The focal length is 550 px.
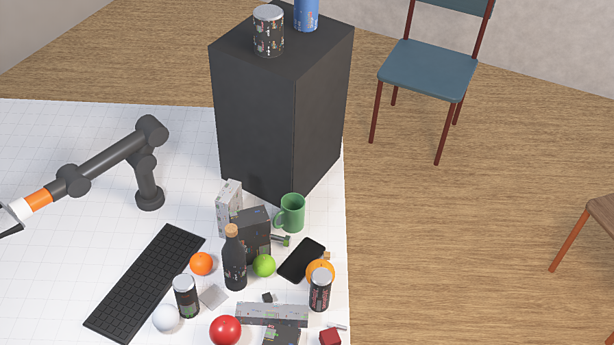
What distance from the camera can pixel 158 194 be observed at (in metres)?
1.629

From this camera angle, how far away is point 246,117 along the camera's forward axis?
1.474 meters

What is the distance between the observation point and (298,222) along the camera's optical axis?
61.45 inches

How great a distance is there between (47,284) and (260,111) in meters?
0.719

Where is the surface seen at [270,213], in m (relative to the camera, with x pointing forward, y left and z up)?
(1.638, 0.110, -0.124)

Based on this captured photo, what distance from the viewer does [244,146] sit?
1.559 metres

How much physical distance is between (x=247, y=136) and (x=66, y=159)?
2.147 ft

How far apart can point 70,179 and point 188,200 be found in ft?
1.194

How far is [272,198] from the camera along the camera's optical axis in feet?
5.395

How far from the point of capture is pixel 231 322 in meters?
1.308

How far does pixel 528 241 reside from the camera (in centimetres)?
263.4

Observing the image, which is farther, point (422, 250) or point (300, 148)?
point (422, 250)

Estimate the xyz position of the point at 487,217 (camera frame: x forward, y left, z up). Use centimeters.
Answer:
(273.3, -90.0, -22.4)

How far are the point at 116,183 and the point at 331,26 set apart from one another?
81.5 centimetres

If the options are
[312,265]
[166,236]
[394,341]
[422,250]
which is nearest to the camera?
[312,265]

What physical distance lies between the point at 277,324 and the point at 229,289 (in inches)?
6.88

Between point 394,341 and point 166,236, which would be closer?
point 166,236

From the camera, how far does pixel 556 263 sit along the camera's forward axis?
2.464 metres

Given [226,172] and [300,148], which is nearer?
[300,148]

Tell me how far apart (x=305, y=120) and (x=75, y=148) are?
839 mm

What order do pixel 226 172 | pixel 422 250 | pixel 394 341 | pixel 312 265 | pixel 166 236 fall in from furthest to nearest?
pixel 422 250
pixel 394 341
pixel 226 172
pixel 166 236
pixel 312 265

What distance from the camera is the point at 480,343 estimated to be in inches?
88.78

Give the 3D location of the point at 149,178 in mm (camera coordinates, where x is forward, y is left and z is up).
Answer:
(1554, 448, -17)
